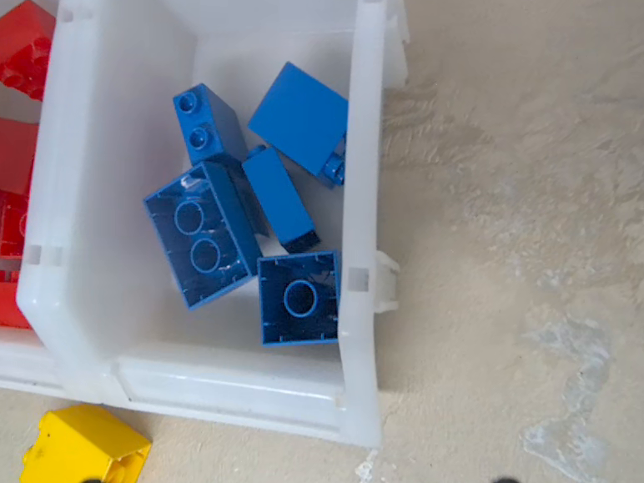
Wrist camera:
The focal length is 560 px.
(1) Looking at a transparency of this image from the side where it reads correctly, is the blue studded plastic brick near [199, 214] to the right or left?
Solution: Left
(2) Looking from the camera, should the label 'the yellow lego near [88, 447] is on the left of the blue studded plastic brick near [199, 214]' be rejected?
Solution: No
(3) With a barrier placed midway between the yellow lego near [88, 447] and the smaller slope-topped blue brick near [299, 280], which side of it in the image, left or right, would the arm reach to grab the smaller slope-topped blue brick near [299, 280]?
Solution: Right
